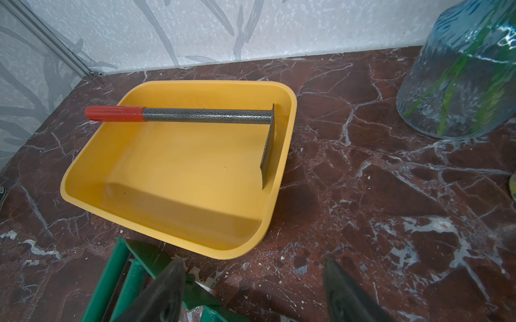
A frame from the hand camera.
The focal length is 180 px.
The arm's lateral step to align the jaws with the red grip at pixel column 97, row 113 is 27.6 centimetres to the left.
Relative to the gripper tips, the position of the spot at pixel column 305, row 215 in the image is higher.
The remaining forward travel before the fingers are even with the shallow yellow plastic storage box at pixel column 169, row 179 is 22.1 centimetres.
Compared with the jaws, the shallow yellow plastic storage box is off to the left.
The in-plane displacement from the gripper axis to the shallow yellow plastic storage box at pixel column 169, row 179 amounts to 15.4 centimetres to the left and 8.7 centimetres down.
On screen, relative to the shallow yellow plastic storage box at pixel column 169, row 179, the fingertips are lower.
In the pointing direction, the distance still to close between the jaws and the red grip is 25.8 centimetres.
